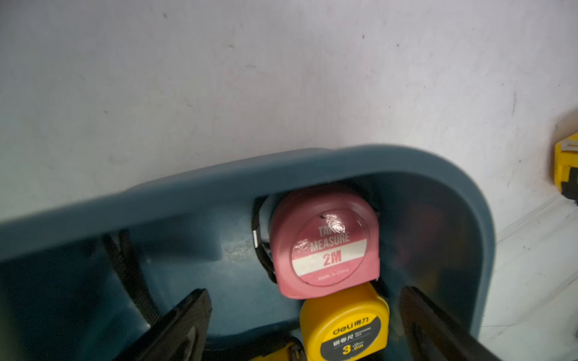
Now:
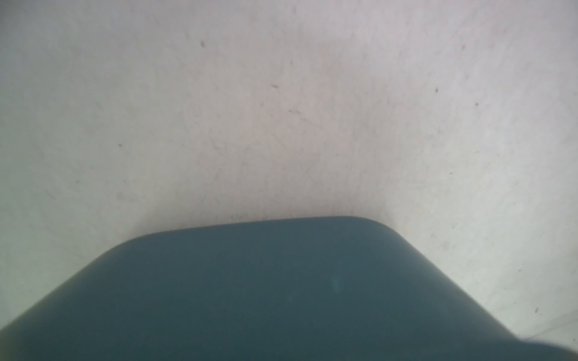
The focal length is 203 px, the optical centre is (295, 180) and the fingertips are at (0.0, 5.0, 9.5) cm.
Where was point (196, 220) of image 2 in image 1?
[181, 173]
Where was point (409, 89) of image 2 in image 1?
[341, 38]
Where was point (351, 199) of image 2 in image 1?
[311, 139]
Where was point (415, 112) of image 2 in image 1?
[350, 56]
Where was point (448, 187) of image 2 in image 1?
[390, 120]
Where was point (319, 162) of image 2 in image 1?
[279, 109]
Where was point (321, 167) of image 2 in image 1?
[282, 113]
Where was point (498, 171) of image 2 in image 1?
[427, 101]
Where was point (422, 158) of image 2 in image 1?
[364, 96]
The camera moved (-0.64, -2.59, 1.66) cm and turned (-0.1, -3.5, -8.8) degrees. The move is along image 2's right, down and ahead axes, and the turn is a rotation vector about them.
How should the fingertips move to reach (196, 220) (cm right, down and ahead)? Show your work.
Match in image 1: (181, 173)
Lens distortion: small
Corrected for the turn = (181, 173) rotated by (0.1, 3.5, 8.8) degrees = (199, 157)
Shift in y = 157 − 220 = -63 px
Pixels from centre = 157 − 180 = -23 px
Depth = (focal length × move down − pixels from centre × move ahead) / shift = (203 × (-2.59) − (-23) × 1.66) / (-63) = (-525.77 − (-38.18)) / (-63) = -487.59 / (-63) = 7.7 cm
Right of the camera = (x − centre x) × depth / focal length = (196 − 295) × 7.7 / 203 = -3.8 cm
Down from the camera = (y − centre y) × depth / focal length = (220 − 180) × 7.7 / 203 = 1.5 cm
Offset = (right, down, depth) − fingertips = (-3.8, 1.5, 7.7) − (0.0, 5.0, 9.5) = (-3.8, -3.5, -1.8) cm
If I closed now, would that point be between the fingertips? no
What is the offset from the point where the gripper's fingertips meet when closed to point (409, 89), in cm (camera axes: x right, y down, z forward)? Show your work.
Match in image 1: (341, 38)
Lens distortion: small, but non-square pixels can throw off triangulation
Depth ≈ 7.6 cm
Right of the camera ≈ 4.2 cm
Down from the camera ≈ -3.2 cm
Offset = (right, down, depth) − fingertips = (4.2, -3.2, 7.6) − (0.0, 5.0, 9.5) = (4.2, -8.2, -1.9) cm
If I closed now, would that point be between the fingertips? no
